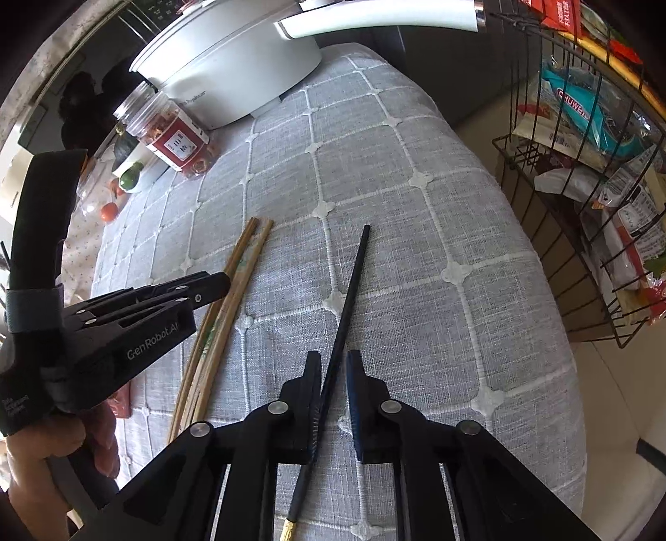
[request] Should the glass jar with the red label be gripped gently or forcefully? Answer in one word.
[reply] Gently
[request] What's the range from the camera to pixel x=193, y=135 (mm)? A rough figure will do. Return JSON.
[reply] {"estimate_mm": 218}
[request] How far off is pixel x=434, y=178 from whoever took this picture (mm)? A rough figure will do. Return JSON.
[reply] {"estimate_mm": 152}
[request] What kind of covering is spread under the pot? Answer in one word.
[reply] Tablecloth
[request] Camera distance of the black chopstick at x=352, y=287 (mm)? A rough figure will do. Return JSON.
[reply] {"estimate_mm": 152}
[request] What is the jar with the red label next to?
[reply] The jar is next to the white pot.
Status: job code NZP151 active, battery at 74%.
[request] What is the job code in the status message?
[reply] The job code is NZP151.
